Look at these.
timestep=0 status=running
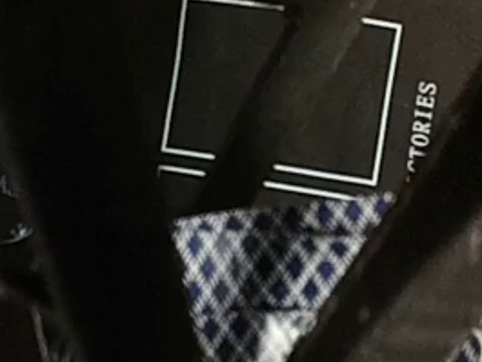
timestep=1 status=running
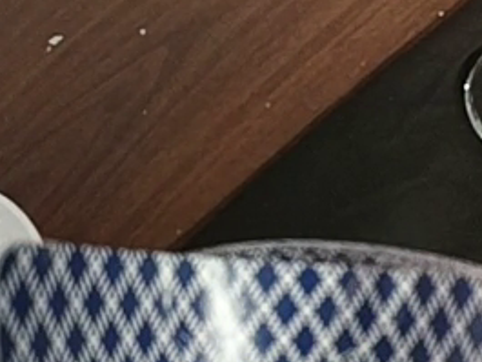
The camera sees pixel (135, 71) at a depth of 32.2 cm.
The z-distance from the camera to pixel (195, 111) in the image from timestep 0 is 27.0 cm.
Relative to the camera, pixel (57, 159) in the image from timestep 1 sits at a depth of 31.5 cm.
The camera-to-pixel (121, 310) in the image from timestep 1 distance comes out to 5.4 cm.
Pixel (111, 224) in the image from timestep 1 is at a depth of 29.8 cm.
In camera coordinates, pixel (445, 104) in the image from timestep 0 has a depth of 25.2 cm.
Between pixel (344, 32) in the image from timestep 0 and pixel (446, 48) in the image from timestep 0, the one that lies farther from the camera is pixel (446, 48) in the image from timestep 0.
